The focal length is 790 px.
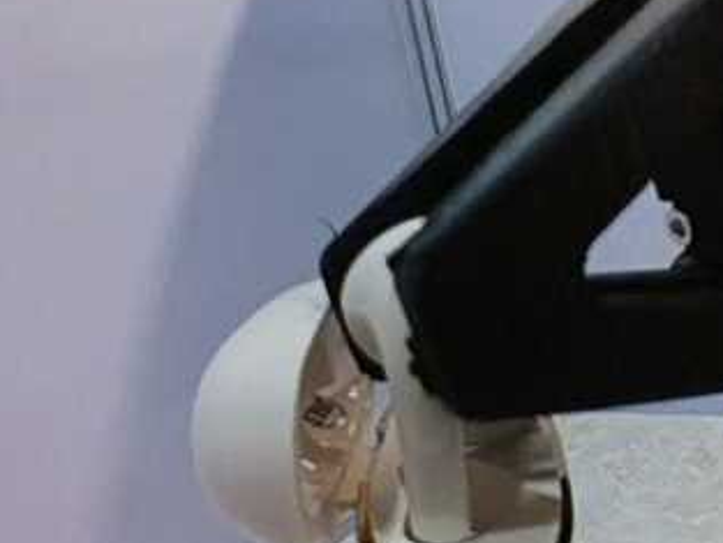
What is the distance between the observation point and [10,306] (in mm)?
589

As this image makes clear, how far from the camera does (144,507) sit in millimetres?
666

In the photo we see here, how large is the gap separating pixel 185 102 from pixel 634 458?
580 mm

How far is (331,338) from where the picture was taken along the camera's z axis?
0.287 feet

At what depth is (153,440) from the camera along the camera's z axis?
26.80 inches

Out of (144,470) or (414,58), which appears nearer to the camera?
(144,470)

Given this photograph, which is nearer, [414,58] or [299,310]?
[299,310]

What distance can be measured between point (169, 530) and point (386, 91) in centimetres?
56.3

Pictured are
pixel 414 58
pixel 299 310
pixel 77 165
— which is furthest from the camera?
pixel 414 58

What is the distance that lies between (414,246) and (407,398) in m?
0.016

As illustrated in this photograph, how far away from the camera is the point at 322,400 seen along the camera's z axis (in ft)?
0.267

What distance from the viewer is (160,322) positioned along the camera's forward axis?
693mm

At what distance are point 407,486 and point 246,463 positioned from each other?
0.016m

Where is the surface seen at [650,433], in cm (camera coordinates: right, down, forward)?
(31.8, 18.4, 82.4)

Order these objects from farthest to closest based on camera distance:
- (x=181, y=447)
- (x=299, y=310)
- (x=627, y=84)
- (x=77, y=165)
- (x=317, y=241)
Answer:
(x=317, y=241) → (x=181, y=447) → (x=77, y=165) → (x=299, y=310) → (x=627, y=84)

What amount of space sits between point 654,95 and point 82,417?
0.639m

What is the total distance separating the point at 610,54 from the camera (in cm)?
6.9

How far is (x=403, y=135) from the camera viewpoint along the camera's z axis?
3.137 ft

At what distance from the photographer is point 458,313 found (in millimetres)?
64

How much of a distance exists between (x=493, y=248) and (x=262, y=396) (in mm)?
28

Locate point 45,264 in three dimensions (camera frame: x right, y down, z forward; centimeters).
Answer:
(-26.0, -0.3, 61.2)

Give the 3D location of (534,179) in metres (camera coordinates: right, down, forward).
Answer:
(0.014, -0.008, 0.063)

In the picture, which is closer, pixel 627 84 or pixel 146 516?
pixel 627 84
